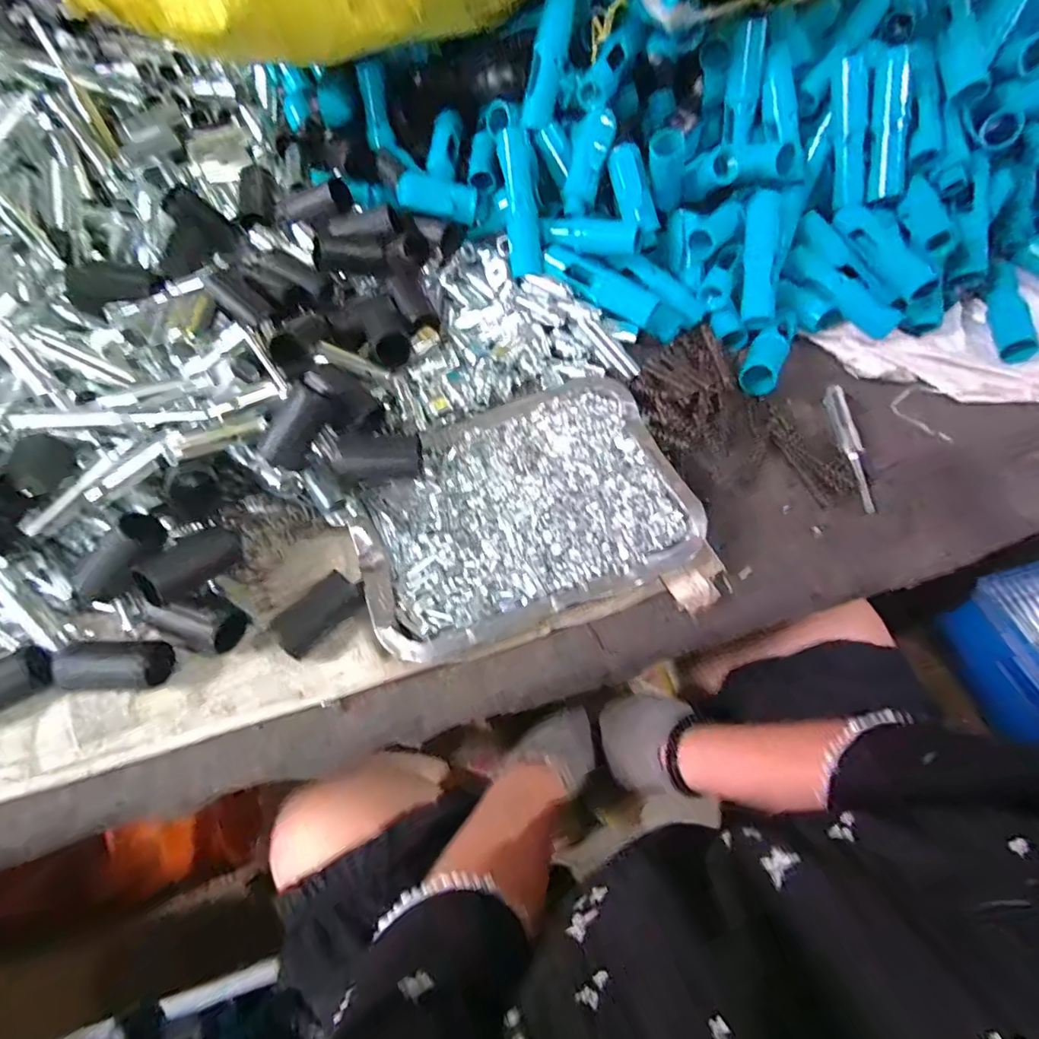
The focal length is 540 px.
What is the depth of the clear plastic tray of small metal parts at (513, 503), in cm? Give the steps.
Opposite edges: (362, 580), (699, 500)
Physical size ≈ 27.3 cm
Size in pixels = √((699 - 362)² + (580 - 500)²) = 346 px
Distance = focal length × physical size / size in pixels = 540 × 27.3 / 346 = 42.6 cm
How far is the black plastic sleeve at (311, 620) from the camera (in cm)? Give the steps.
Opposite edges: (281, 648), (359, 583)
Physical size ≈ 7.3 cm
Size in pixels = √((359 - 281)² + (648 - 583)²) = 102 px
Distance = focal length × physical size / size in pixels = 540 × 7.3 / 102 = 38.6 cm
